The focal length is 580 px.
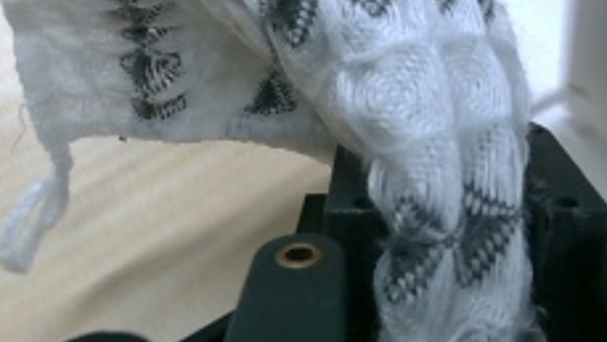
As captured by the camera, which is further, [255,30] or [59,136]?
[59,136]

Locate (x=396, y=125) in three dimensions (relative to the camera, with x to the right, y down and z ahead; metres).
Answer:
(0.012, -0.006, 0.071)

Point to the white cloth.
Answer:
(364, 70)

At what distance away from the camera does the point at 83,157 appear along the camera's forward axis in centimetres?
19.3

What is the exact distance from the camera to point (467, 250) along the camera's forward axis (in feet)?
0.238

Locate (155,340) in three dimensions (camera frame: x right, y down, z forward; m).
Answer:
(-0.037, 0.043, 0.158)

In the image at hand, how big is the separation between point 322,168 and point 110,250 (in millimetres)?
65

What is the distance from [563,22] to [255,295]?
0.170m

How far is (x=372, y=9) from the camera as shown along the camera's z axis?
0.072m

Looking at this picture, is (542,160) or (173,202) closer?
(542,160)

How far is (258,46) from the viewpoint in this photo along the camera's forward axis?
3.26 inches

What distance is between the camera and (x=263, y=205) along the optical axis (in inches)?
7.00

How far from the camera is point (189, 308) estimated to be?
16.2 cm

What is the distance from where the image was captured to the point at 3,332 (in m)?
0.163

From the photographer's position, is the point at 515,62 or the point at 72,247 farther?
the point at 72,247

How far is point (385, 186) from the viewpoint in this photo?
7.5 centimetres

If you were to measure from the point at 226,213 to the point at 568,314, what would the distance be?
116mm

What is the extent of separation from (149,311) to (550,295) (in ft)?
0.374
